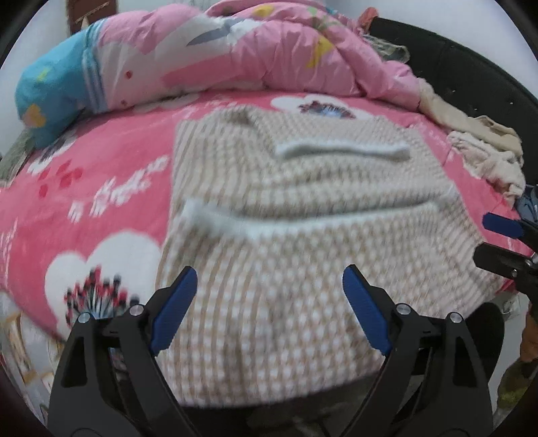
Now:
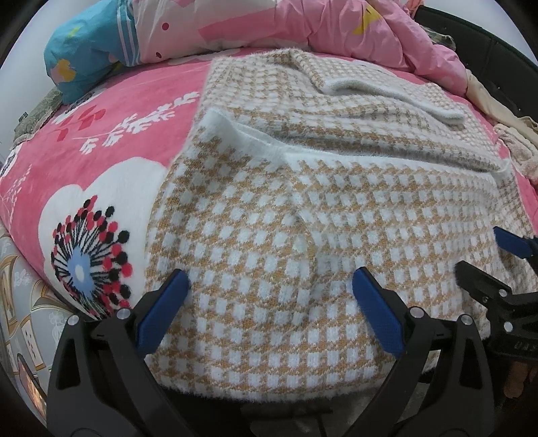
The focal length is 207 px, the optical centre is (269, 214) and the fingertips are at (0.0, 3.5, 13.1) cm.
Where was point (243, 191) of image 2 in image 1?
[220, 263]
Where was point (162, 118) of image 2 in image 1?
[141, 186]
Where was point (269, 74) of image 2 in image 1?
[228, 146]
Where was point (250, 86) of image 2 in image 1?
[213, 161]
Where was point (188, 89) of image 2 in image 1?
[158, 153]
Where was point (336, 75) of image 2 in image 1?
[286, 135]
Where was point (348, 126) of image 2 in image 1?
[294, 199]
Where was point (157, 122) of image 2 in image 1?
[137, 191]
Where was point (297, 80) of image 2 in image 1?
[252, 146]
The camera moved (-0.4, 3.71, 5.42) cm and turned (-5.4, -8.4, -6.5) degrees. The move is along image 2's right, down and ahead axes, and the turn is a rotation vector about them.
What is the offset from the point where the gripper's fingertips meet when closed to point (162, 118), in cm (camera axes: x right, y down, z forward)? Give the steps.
Match in image 1: (141, 186)
Lens distortion: too large to triangulate
Estimated depth ≈ 20.5 cm
Right of the camera ≈ -13.0 cm
Down from the camera ≈ -11.6 cm
Offset = (right, down, depth) − fingertips = (-13.0, -11.6, 20.5) − (0.0, 3.5, 13.1) = (-13.0, -15.1, 7.4) cm
Would the fingertips close on that exact spot? no
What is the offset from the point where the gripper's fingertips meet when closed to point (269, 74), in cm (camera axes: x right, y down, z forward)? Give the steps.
Match in image 1: (228, 146)
Lens distortion: too large to triangulate
Estimated depth ≈ 17.9 cm
Right of the camera ≈ 0.0 cm
Down from the camera ≈ -14.6 cm
Offset = (right, down, depth) − fingertips = (0.0, -14.6, 17.9) − (0.0, 3.5, 13.1) = (0.0, -18.1, 4.8) cm
Would the fingertips close on that exact spot? no
